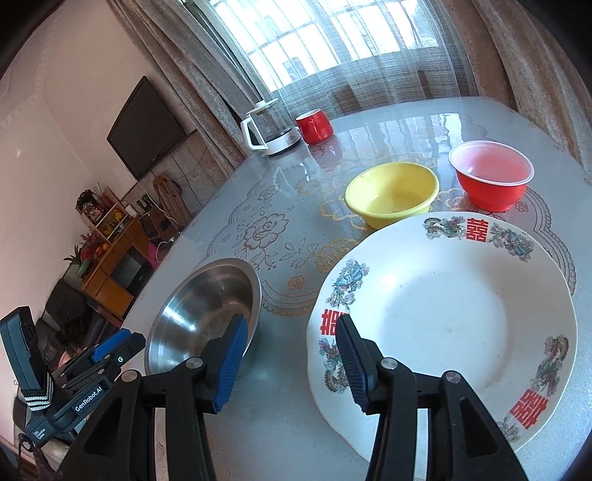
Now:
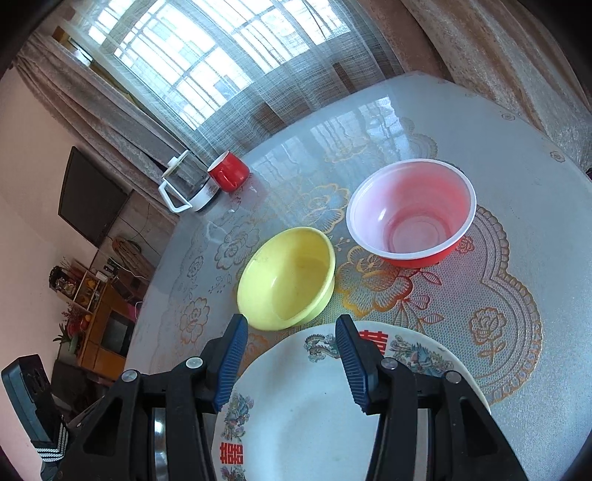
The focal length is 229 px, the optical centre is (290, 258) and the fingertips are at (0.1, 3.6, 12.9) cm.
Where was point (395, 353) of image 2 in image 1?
[493, 235]
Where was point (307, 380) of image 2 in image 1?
[420, 255]
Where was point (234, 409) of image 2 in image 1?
[346, 275]
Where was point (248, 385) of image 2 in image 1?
[364, 254]
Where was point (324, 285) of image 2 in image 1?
[427, 200]
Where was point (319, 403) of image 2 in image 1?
[427, 281]
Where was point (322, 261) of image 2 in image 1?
[417, 192]
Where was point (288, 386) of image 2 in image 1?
[403, 258]
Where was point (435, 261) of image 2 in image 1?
[502, 210]
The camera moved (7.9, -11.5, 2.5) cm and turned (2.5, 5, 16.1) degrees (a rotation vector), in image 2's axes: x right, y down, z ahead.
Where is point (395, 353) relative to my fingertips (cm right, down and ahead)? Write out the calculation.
Same point in image 1: (493, 235)
Lens distortion: too large to triangulate
Depth ≈ 12.1 cm
Right of the camera ≈ 6.4 cm
Down from the camera ≈ 5.8 cm
Offset = (right, down, depth) - fingertips = (6.4, 5.8, 12.1) - (0.1, 3.6, 12.9) = (6.3, 2.2, -0.8) cm
Between the fingers? no
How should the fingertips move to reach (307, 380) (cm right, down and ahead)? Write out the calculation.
Same point in image 1: (420, 255)
Lens distortion: too large to triangulate
Depth ≈ 15.5 cm
Right of the camera ≈ 1.2 cm
Down from the camera ≈ 9.2 cm
Offset = (right, down, depth) - fingertips = (1.2, 9.2, 15.5) - (0.1, 3.6, 12.9) = (1.1, 5.6, 2.6) cm
Between the fingers? no
